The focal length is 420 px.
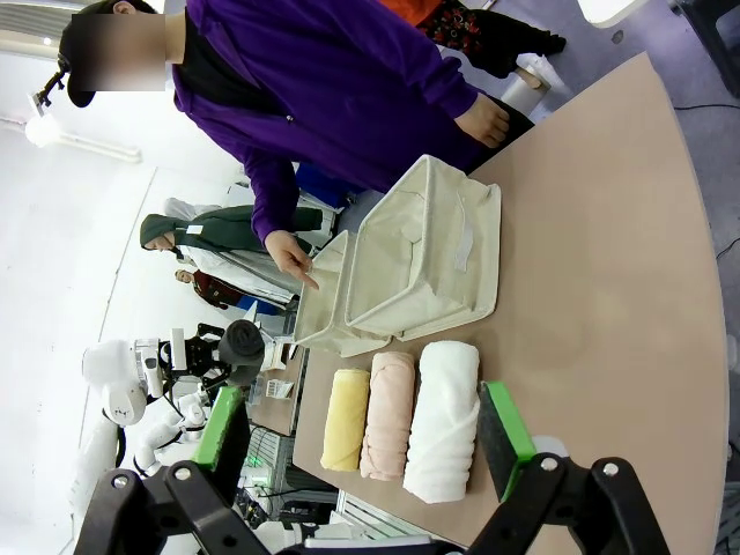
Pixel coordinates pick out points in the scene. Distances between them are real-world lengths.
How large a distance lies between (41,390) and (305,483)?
4348mm

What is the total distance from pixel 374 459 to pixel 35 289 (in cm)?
561.5

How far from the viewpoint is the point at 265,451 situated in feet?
7.200

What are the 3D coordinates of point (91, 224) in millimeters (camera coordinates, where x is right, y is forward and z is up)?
(-3773, 4741, 830)

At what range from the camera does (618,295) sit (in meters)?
0.388

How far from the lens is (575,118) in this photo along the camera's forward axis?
0.504 m

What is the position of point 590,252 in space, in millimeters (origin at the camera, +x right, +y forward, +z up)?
(251, 437, 39)

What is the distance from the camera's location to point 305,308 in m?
1.041

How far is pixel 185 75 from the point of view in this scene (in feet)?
2.131

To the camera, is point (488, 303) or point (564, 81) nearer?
point (488, 303)

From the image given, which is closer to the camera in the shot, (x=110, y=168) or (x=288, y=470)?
(x=288, y=470)

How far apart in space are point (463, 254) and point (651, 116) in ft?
1.016

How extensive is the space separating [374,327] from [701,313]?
0.525m

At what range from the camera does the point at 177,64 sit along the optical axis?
2.081ft

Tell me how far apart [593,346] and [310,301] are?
75.8cm

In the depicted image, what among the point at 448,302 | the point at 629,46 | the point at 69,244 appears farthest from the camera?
the point at 69,244

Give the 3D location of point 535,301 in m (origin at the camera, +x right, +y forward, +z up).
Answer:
(0.207, 0.502, -0.019)

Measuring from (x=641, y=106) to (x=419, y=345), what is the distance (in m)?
0.522

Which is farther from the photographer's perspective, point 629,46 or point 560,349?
point 629,46

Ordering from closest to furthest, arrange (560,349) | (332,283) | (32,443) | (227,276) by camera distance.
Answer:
1. (560,349)
2. (332,283)
3. (227,276)
4. (32,443)

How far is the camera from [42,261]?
428.0cm

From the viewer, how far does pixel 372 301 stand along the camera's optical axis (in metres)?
0.787

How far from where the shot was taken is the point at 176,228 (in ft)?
7.354
